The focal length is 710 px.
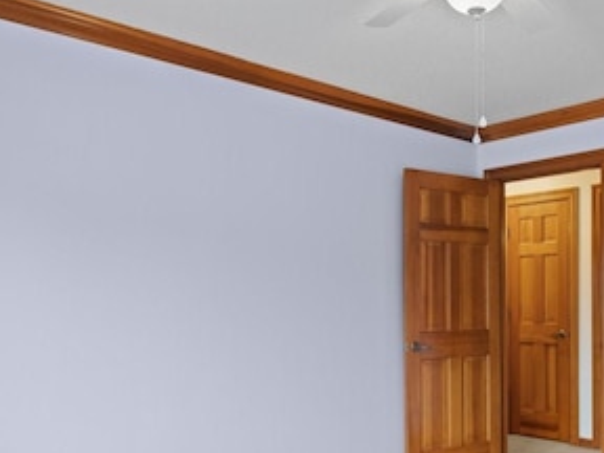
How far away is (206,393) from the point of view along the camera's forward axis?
12.3ft

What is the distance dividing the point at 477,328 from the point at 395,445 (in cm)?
100

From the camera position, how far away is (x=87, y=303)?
11.2 feet

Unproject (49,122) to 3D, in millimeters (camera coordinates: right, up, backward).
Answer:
(-1082, 440, -3429)

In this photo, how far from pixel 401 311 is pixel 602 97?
1.86 m

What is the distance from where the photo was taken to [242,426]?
3.84m

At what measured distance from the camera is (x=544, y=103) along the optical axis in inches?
175

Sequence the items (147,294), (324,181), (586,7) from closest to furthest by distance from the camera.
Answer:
(586,7) < (147,294) < (324,181)

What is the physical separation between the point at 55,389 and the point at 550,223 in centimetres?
426

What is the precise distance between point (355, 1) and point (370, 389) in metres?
2.36

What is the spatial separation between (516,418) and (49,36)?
4760mm

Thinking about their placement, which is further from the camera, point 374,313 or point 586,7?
point 374,313

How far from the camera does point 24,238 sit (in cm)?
330

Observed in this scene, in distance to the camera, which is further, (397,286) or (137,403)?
(397,286)

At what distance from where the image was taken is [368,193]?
4.55 metres

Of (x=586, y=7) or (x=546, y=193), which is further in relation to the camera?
(x=546, y=193)

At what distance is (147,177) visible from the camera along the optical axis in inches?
144

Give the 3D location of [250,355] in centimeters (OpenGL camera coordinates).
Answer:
(-26, -71, -391)

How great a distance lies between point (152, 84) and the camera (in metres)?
3.73

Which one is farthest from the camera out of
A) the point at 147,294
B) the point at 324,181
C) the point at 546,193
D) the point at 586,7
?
the point at 546,193

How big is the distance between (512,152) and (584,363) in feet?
6.49

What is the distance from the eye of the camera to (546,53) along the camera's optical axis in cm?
357

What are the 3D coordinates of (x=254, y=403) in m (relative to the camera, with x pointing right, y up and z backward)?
(-0.24, -0.97, -3.90)
